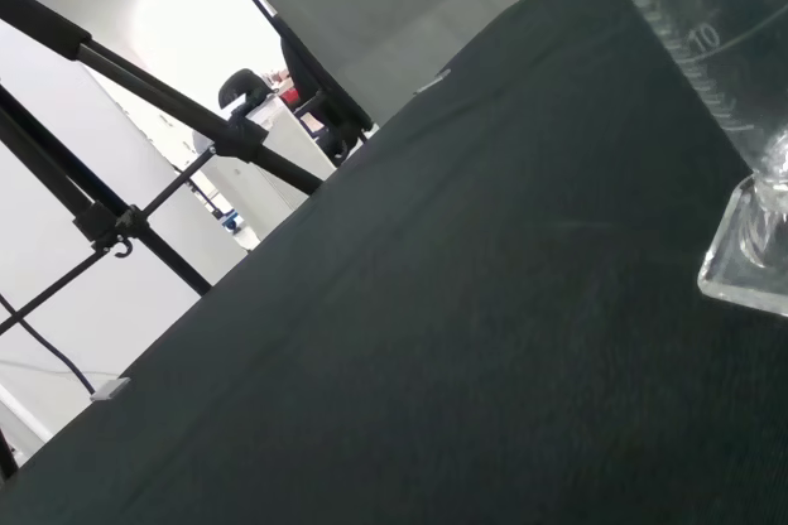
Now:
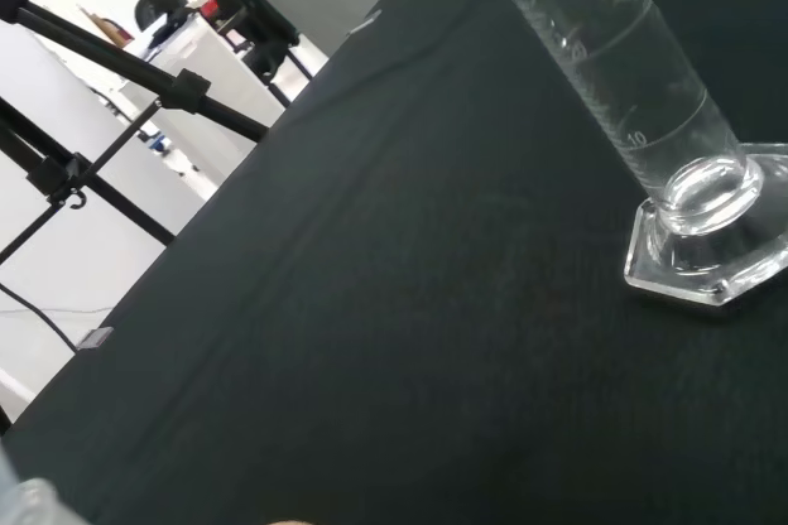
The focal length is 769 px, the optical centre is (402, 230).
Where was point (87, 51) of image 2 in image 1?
[146, 92]
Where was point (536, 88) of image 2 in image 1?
[626, 110]
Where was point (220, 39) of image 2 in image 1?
[296, 121]
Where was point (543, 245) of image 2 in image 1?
[639, 271]
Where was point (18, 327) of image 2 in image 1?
[67, 389]
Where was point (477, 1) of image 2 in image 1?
[557, 44]
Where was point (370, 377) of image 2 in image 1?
[399, 435]
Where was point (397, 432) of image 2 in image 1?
[427, 507]
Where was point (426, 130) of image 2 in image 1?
[491, 164]
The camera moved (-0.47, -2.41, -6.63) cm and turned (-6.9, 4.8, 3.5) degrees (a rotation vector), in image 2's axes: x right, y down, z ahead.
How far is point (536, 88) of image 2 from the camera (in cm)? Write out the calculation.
In image 1: (626, 110)
Lens distortion: small
Without the rotation = (626, 110) rotated by (6.9, -4.8, -3.5) degrees = (552, 5)
Parallax in y = 5 - 88 = -83 px
Pixels from centre = 5 - 230 = -225 px
Depth = (focal length * move down - pixels from centre * move ahead) / parallax = (769 * (-2.41) - (-225) * (-6.63)) / (-83) = (-1853.29 - 1491.75) / (-83) = -3345.04 / (-83) = 40.3 cm
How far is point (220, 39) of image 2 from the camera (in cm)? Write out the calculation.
In image 1: (296, 121)
Lens distortion: small
Without the rotation = (296, 121) rotated by (6.9, -4.8, -3.5) degrees = (216, 31)
Parallax in y = 31 - 39 = -8 px, too small to triangulate
Depth: about 274.3 cm
